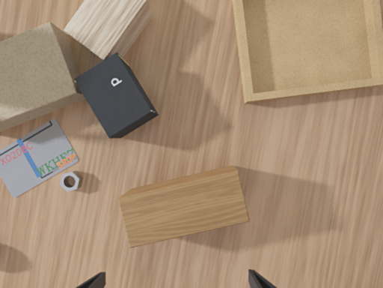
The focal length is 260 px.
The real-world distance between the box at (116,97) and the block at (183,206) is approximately 11.9 centimeters.
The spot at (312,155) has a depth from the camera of 28.2 centimeters.
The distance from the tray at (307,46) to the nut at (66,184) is 29.5 centimeters.
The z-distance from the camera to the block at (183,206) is 23.8 centimeters.
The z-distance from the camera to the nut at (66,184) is 28.7 centimeters.
